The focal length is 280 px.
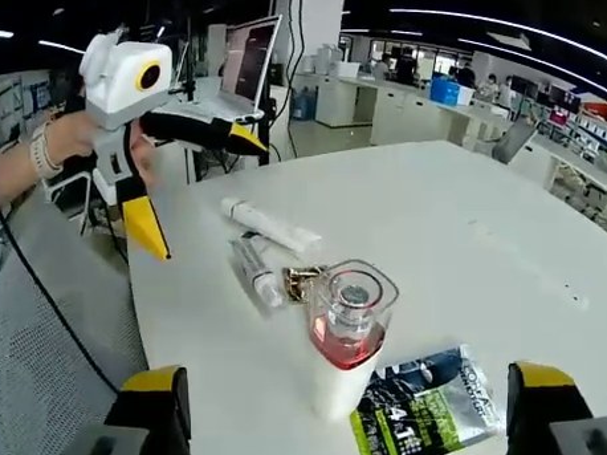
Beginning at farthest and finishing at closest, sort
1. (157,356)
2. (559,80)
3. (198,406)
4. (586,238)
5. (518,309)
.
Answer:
1. (559,80)
2. (586,238)
3. (518,309)
4. (157,356)
5. (198,406)

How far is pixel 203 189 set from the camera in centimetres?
58.2

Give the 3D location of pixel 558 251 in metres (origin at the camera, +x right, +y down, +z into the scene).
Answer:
(0.554, 0.044, 0.421)

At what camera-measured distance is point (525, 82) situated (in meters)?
3.469

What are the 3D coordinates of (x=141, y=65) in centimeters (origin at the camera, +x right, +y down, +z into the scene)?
(-13.6, -12.9, 16.8)

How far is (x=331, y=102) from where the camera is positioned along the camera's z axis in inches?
137.09

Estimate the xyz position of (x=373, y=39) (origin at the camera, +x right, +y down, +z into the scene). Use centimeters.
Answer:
(122.8, -385.3, 460.4)

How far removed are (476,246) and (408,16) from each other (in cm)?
583.1

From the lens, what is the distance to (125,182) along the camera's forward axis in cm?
18.6

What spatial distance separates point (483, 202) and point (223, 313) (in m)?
0.622

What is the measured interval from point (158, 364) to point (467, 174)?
86.5cm

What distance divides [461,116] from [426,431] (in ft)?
9.770

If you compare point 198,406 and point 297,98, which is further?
point 297,98

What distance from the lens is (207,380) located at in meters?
0.244

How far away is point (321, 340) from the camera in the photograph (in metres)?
0.151

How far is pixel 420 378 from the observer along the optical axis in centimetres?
23.8

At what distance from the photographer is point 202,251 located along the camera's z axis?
0.412 meters

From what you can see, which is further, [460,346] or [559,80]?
[559,80]

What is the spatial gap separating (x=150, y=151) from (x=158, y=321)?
0.648 feet

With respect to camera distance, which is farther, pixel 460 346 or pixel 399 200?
pixel 399 200

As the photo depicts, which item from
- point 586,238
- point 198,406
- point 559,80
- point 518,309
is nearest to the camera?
point 198,406

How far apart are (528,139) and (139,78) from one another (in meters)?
2.036

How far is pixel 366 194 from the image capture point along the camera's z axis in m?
0.578
